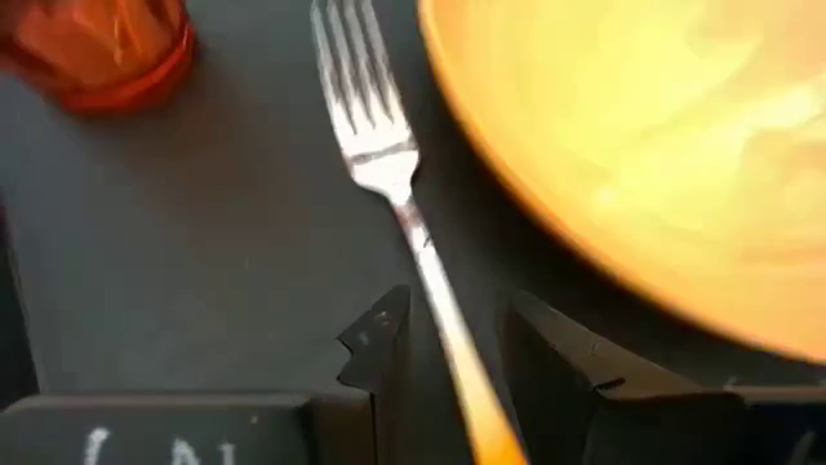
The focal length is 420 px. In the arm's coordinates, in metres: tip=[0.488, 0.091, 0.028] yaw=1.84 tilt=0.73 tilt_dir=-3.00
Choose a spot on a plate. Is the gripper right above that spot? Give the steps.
Plate: at (645, 142)
Spot straight below the gripper: (438, 328)
Error right in the image ≈ 0.082 m
Error up in the image ≈ 0.072 m
Image right, in the arm's axes = (cos(yaw), sin(yaw)) = (cos(1.84), sin(1.84)) = (-0.266, 0.964)
Image up, in the arm's axes = (-sin(yaw), cos(yaw)) = (-0.964, -0.266)
Move = error right × image right + error up × image up = 0.082 × (-0.266, 0.964) + 0.072 × (-0.964, -0.266) = (-0.091, 0.060) m
New position = tip + move = (0.488, 0.091) + (-0.091, 0.060) = (0.397, 0.151) m
Distance to move = √((-0.091)² + 0.060²) = 0.109 m
Lined up (within 0.02 m)? 0.109 ≥ 0.02, so no
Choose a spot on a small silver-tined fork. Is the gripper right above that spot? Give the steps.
Small silver-tined fork: at (386, 168)
Spot straight below the gripper: (438, 328)
Error right in the image ≈ -0.018 m
Error up in the image ≈ 0.058 m
Image right, in the arm's axes = (cos(yaw), sin(yaw)) = (cos(1.84), sin(1.84)) = (-0.266, 0.964)
Image up, in the arm's axes = (-sin(yaw), cos(yaw)) = (-0.964, -0.266)
Move = error right × image right + error up × image up = -0.018 × (-0.266, 0.964) + 0.058 × (-0.964, -0.266) = (-0.051, -0.033) m
New position = tip + move = (0.488, 0.091) + (-0.051, -0.033) = (0.437, 0.058) m
Distance to move = √((-0.051)² + (-0.033)²) = 0.061 m
Lined up (within 0.02 m)? 0.061 ≥ 0.02, so no
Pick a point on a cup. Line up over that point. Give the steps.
Cup: at (96, 47)
Spot straight below the gripper: (438, 328)
Error right in the image ≈ -0.117 m
Error up in the image ≈ 0.087 m
Image right, in the arm's axes = (cos(yaw), sin(yaw)) = (cos(1.84), sin(1.84)) = (-0.266, 0.964)
Image up, in the arm's axes = (-sin(yaw), cos(yaw)) = (-0.964, -0.266)
Move = error right × image right + error up × image up = -0.117 × (-0.266, 0.964) + 0.087 × (-0.964, -0.266) = (-0.053, -0.136) m
New position = tip + move = (0.488, 0.091) + (-0.053, -0.136) = (0.435, -0.045) m
Distance to move = √((-0.053)² + (-0.136)²) = 0.146 m
Already lined up (within 0.02 m)? 0.146 ≥ 0.02, so no
